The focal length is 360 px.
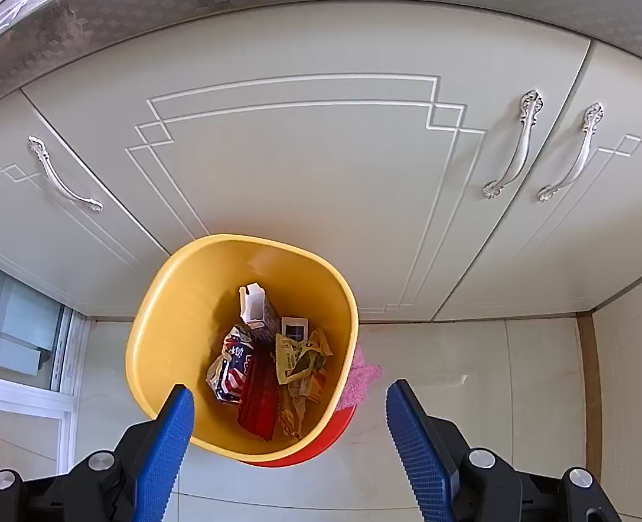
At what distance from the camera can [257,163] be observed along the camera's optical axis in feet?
1.014

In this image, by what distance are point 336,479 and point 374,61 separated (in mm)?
743

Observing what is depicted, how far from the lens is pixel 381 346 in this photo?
77.4cm

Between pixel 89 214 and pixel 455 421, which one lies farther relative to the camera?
pixel 455 421

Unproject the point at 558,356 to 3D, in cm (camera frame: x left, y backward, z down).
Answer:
(-58.0, -72.0, 21.2)

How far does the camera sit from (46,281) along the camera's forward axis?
1.911 ft

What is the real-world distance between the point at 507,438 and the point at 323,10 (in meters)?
0.827

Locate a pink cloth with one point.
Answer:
[362,379]

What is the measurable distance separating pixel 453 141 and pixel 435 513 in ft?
0.879

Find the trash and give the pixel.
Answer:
(265, 369)

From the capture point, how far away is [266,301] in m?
0.446

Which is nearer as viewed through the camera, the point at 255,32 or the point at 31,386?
the point at 255,32

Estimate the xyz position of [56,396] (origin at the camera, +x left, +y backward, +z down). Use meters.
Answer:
(0.677, -0.704, 0.335)

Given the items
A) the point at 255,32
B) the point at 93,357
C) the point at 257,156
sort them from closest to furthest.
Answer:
the point at 255,32 → the point at 257,156 → the point at 93,357

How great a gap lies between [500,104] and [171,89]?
0.236 metres

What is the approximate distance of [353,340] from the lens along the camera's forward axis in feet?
1.029

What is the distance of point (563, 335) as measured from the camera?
2.427 feet

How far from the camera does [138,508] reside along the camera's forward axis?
0.056m

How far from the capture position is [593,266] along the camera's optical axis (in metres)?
0.463

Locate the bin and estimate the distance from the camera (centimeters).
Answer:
[176,308], 38.4 centimeters
